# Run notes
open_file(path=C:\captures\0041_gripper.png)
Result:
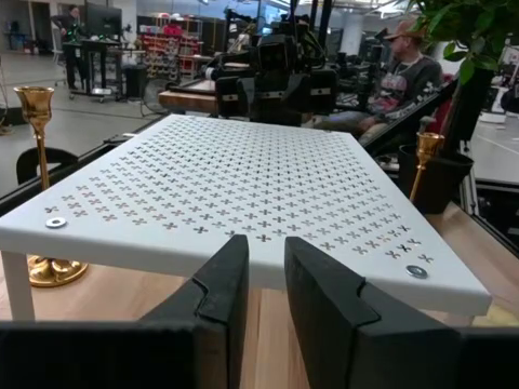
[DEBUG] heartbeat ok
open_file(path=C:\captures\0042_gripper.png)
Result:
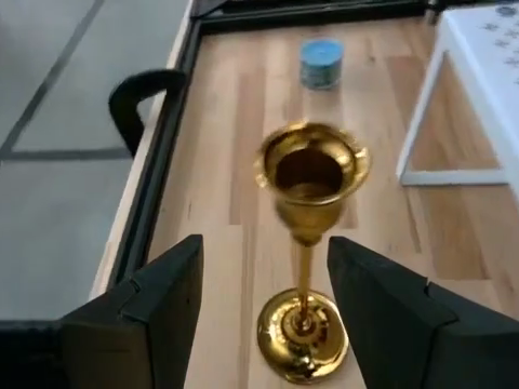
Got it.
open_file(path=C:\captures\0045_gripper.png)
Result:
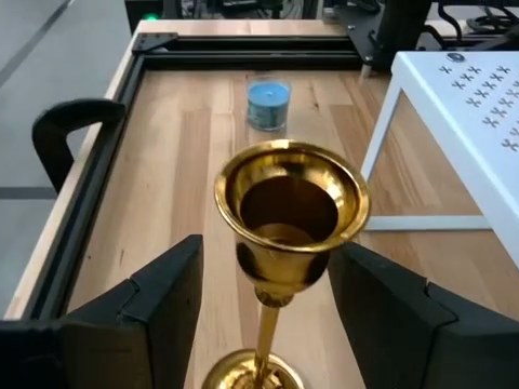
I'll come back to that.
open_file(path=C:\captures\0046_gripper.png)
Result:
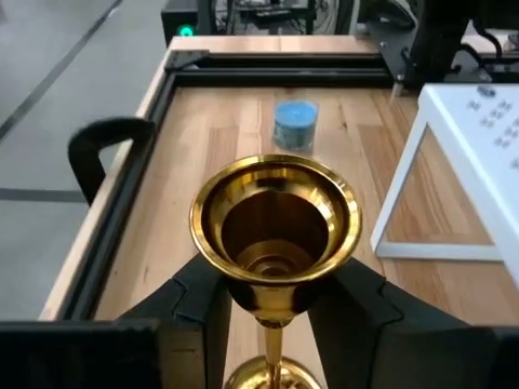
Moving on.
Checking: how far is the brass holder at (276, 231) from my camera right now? 9.1 centimetres
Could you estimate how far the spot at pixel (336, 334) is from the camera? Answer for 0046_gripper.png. 7.8 centimetres
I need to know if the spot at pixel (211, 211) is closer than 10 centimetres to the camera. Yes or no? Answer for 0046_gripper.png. yes
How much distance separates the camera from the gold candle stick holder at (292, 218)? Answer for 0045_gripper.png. 9.6 centimetres
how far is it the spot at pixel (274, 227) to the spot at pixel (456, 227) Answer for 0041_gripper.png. 49.7 centimetres
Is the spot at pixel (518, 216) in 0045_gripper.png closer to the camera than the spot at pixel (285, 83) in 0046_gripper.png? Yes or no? yes
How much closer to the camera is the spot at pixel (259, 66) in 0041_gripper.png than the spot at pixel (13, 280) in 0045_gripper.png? 62.2 centimetres
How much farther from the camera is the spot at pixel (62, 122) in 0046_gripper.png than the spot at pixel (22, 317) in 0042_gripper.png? 79.5 centimetres
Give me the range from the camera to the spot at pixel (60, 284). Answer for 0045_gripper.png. 24.7 centimetres
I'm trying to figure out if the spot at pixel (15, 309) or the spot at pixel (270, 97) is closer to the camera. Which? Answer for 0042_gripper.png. the spot at pixel (270, 97)
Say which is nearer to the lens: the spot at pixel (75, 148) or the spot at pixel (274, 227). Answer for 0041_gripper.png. the spot at pixel (274, 227)
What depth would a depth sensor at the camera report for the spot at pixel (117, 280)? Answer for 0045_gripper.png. 26.6 centimetres
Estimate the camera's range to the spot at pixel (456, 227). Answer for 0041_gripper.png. 57.5 centimetres
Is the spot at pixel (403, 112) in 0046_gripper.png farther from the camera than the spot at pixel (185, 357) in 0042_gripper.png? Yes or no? yes
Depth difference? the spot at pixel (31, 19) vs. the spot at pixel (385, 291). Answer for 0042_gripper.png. 255.0 centimetres
